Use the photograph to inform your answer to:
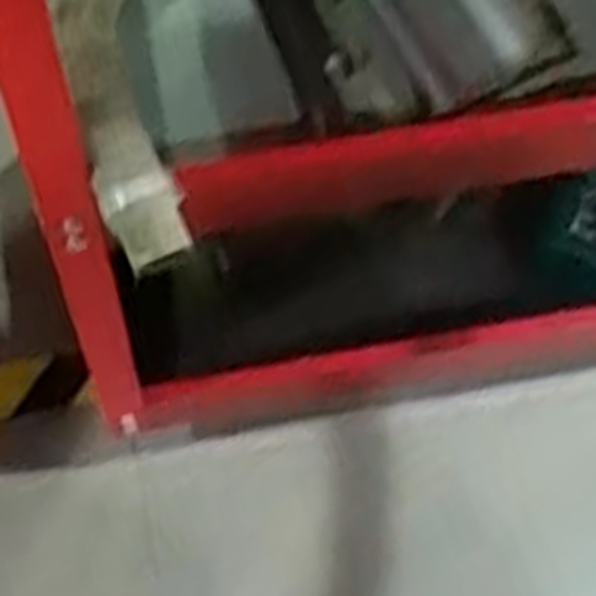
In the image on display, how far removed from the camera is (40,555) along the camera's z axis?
101.8 cm

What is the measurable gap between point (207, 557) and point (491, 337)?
279 millimetres

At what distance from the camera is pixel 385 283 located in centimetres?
92.7

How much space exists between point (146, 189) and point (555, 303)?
411 mm

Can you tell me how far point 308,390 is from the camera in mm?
935

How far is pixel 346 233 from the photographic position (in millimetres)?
891

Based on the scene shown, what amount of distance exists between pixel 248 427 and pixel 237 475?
0.043 metres

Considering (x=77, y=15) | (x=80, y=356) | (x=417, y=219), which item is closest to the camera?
(x=77, y=15)

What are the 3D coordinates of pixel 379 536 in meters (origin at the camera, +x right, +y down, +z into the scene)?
(0.061, 0.178, 0.979)

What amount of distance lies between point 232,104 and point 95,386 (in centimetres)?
33.8

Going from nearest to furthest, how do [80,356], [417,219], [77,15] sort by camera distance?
[77,15], [417,219], [80,356]

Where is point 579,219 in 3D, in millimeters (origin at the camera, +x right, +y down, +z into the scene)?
(191, -53, 902)

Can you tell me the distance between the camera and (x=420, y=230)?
90.1 centimetres

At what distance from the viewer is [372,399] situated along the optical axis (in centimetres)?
94.7

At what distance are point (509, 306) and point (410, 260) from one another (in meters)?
0.081

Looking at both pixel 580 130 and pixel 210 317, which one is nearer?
pixel 580 130

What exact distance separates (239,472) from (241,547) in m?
0.059

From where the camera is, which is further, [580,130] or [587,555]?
[587,555]

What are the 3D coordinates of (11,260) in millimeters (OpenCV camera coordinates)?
(-202, -26, 935)

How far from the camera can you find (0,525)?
100.9 cm

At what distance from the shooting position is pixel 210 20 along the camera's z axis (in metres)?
0.711

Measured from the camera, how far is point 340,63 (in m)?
0.701
